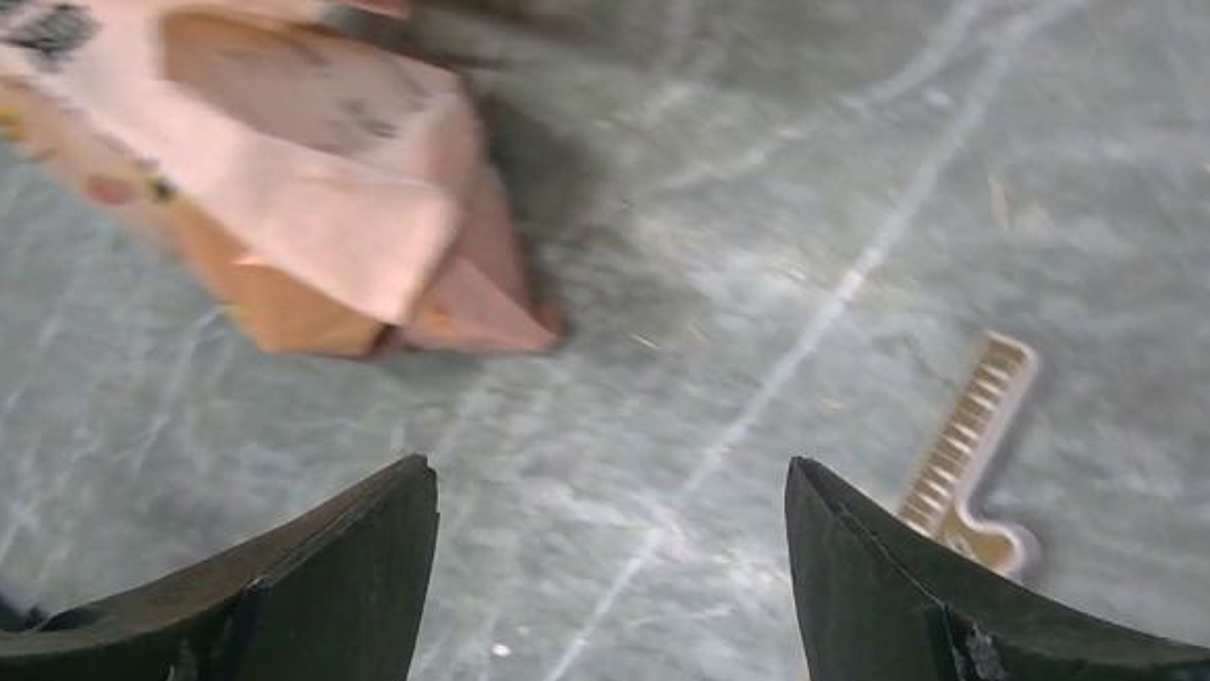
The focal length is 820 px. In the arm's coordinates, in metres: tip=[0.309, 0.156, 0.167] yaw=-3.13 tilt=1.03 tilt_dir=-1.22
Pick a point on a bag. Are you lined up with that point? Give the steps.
Bag: pixel (158, 63)
Going straight down, the gripper lands at: (845, 455)
Offset right in the picture: about -0.165 m
Offset up in the picture: about 0.119 m
Picture right, in the arm's axes = (cos(yaw), sin(yaw)) = (cos(-3.13), sin(-3.13)) = (-1.000, -0.012)
Picture up, in the arm's axes = (-sin(yaw), cos(yaw)) = (0.012, -1.000)
Move = offset right * picture right + offset up * picture up = -0.165 * (-1.000, -0.012) + 0.119 * (0.012, -1.000) = (0.166, -0.117) m
New position = tip + move = (0.309, 0.156) + (0.166, -0.117) = (0.475, 0.039) m
Distance to move = sqrt(0.166^2 + (-0.117)^2) = 0.203 m
Lined up (within 0.02 m)? 0.203 >= 0.02, so no
